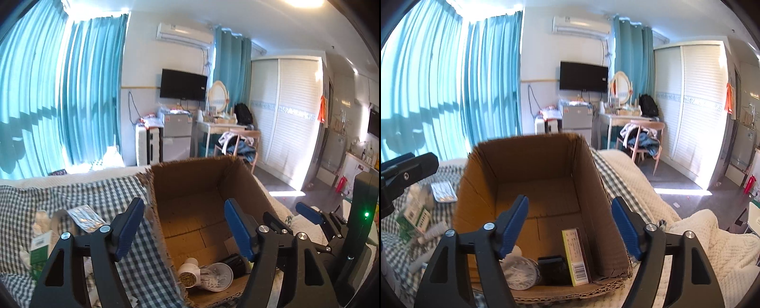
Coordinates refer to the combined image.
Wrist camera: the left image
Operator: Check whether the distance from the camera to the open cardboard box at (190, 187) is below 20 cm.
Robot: No
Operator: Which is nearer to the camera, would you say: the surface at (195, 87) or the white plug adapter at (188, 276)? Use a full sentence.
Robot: Of the two, the surface at (195, 87) and the white plug adapter at (188, 276), the one nearest the camera is the white plug adapter at (188, 276).
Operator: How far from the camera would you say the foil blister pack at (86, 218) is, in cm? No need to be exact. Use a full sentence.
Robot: Looking through the camera, the foil blister pack at (86, 218) is about 27 cm away.
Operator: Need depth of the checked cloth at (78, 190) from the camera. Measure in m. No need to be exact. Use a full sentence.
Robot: The camera sees the checked cloth at (78, 190) at a depth of 0.37 m.
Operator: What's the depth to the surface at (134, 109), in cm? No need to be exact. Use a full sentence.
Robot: The surface at (134, 109) has a depth from the camera of 186 cm.
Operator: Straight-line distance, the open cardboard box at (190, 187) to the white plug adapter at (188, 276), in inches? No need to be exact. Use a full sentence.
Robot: A straight line from the open cardboard box at (190, 187) to the white plug adapter at (188, 276) would be 9 in long.
